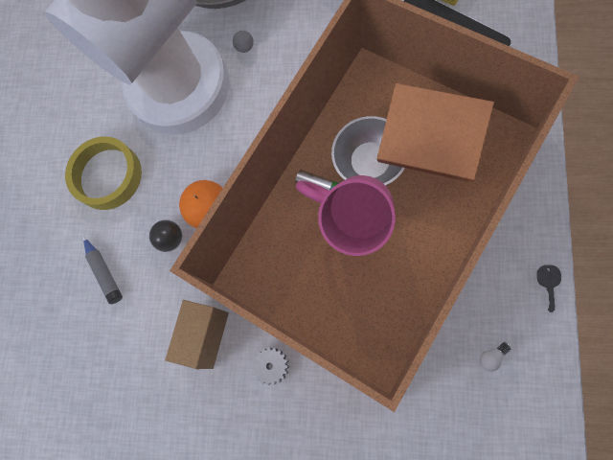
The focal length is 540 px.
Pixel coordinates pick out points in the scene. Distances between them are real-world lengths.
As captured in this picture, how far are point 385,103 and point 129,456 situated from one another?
20.80 inches

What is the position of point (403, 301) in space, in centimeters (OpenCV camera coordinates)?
(11.3, 8.3, 63.3)

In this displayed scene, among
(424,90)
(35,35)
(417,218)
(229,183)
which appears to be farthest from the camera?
(35,35)

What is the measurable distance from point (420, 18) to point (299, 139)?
0.198 metres

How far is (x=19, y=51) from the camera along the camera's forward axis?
79.4cm

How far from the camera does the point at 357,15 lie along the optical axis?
2.123ft

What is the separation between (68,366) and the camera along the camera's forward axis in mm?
669

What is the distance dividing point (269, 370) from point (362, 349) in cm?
10.9

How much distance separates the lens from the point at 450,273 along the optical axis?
63.3cm

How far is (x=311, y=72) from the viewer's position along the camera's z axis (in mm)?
608

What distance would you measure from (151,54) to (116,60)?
4.9cm

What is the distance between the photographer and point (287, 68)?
2.394 ft

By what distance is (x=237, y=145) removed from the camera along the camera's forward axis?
71.2 cm

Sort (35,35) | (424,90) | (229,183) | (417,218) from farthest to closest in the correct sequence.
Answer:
(35,35)
(417,218)
(424,90)
(229,183)

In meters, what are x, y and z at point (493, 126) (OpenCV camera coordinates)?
(0.231, -0.127, 0.669)

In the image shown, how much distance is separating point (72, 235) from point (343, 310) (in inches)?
14.49

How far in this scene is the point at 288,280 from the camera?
656 millimetres

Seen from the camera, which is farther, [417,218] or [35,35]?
[35,35]

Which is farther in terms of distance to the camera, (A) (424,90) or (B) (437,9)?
(B) (437,9)

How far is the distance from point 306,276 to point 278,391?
13.7cm

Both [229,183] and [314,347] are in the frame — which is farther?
[314,347]

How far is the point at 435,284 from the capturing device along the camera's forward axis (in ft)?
2.075

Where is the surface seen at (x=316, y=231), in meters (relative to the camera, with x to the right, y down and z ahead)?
(0.012, 0.002, 0.667)
